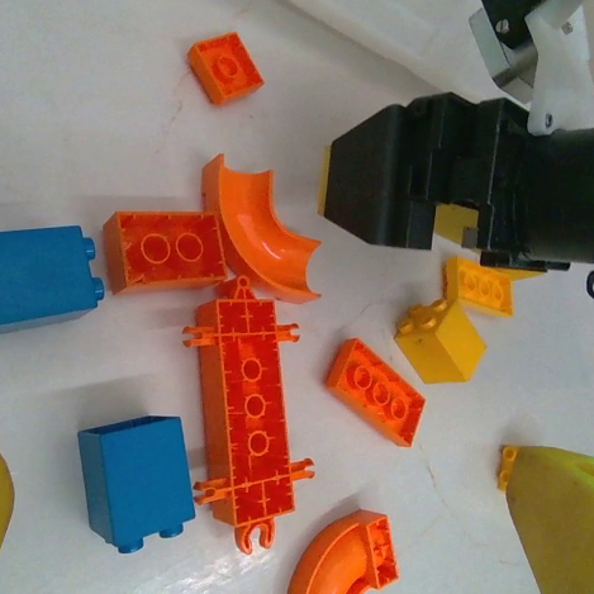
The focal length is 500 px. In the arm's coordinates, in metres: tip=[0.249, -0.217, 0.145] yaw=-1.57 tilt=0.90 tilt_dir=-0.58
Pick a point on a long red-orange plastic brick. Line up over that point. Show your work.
Long red-orange plastic brick: pixel (364, 381)
Where the gripper would land: (97, 453)
Offset right in the image ≈ 0.151 m
Offset up in the image ≈ 0.032 m
Image right, in the arm's axes = (cos(yaw), sin(yaw)) = (cos(-1.57), sin(-1.57)) = (0.001, -1.000)
Image up, in the arm's axes = (-sin(yaw), cos(yaw)) = (1.000, 0.001)
Move = offset right · image right + offset up · image up = 0.151 · (0.001, -1.000) + 0.032 · (1.000, 0.001) = (0.032, -0.151) m
New position = tip + move = (0.249, -0.217) + (0.032, -0.151) = (0.281, -0.368) m
Length of the move = √(0.032² + (-0.151)²) = 0.154 m
Already lined up (within 0.02 m)? 0.154 ≥ 0.02, so no
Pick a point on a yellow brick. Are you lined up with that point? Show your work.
Yellow brick: pixel (436, 337)
Where the gripper would land: (97, 453)
Offset right in the image ≈ 0.188 m
Offset up in the image ≈ 0.056 m
Image right, in the arm's axes = (cos(yaw), sin(yaw)) = (cos(-1.57), sin(-1.57)) = (0.001, -1.000)
Image up, in the arm's axes = (-sin(yaw), cos(yaw)) = (1.000, 0.001)
Move = offset right · image right + offset up · image up = 0.188 · (0.001, -1.000) + 0.056 · (1.000, 0.001) = (0.056, -0.188) m
New position = tip + move = (0.249, -0.217) + (0.056, -0.188) = (0.305, -0.405) m
Length of the move = √(0.056² + (-0.188)²) = 0.196 m
Lined up (within 0.02 m)? 0.196 ≥ 0.02, so no
